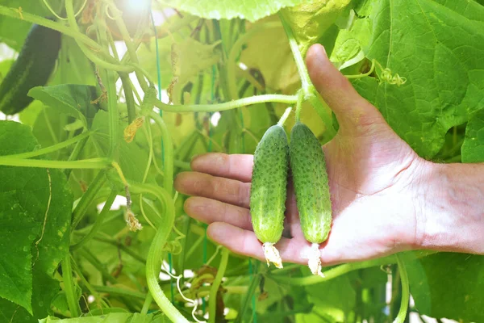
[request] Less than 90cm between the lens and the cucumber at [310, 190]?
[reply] yes
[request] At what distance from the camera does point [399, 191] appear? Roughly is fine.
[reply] 61cm
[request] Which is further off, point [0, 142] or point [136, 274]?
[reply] point [136, 274]
